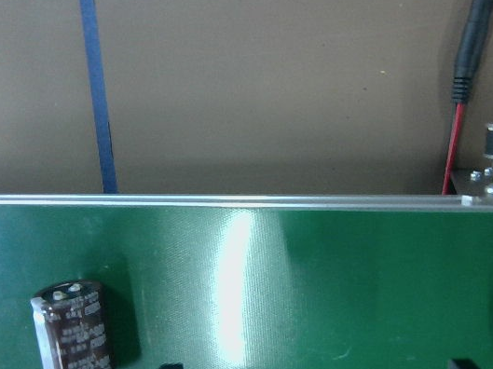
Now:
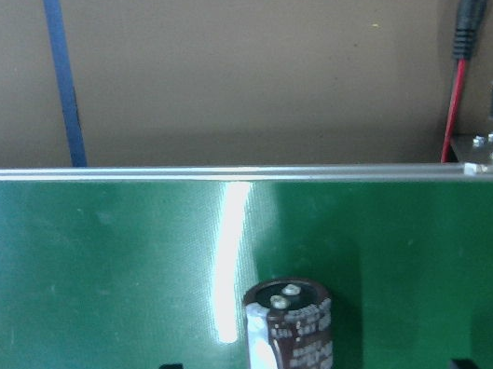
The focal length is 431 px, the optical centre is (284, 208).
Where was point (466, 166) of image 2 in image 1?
[463, 198]
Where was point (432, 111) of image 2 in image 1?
[434, 148]
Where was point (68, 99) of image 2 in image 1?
[102, 131]
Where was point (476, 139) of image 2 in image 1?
[473, 173]
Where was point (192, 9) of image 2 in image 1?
[219, 55]
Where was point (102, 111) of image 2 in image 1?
[134, 142]
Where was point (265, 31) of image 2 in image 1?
[284, 75]
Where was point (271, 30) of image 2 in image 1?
[290, 74]
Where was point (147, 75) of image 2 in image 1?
[176, 111]
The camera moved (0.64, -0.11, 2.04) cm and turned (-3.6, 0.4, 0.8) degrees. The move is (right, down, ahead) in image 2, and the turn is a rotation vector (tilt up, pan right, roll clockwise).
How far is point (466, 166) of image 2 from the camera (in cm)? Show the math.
Same point in image 1: (463, 198)
Lens distortion: small
Without the rotation = (463, 198) rotated by (3.6, -0.4, -0.8) degrees = (460, 168)
Parallax in x = 460 - 466 = -6 px, too small to triangulate
Depth by eye ≈ 13.9 cm
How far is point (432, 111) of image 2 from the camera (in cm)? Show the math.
Same point in image 1: (434, 148)
Lens distortion: small
Without the rotation = (434, 148) rotated by (3.6, -0.4, -0.8) degrees = (431, 118)
Parallax in y = 118 - 111 = 7 px, too small to triangulate
Depth by eye ≈ 19.7 cm
